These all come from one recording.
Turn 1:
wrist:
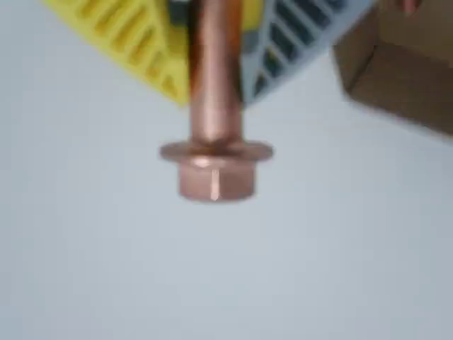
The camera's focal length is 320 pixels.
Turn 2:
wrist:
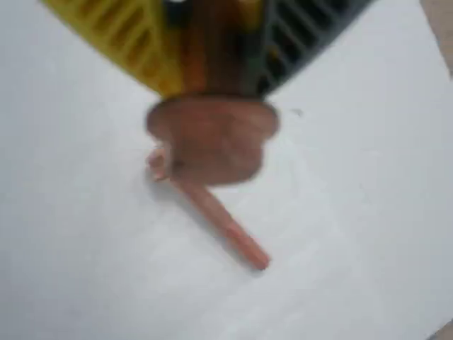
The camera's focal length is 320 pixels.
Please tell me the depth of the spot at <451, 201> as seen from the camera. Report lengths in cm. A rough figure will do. 23 centimeters
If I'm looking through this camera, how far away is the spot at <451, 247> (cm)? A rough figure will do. 23 centimeters
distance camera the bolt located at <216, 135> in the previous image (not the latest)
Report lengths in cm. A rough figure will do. 11 centimeters
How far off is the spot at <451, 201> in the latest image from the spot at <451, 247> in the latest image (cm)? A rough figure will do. 3 centimeters
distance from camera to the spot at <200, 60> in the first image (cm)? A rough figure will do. 11 centimeters
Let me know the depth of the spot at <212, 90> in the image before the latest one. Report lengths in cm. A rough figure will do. 11 centimeters
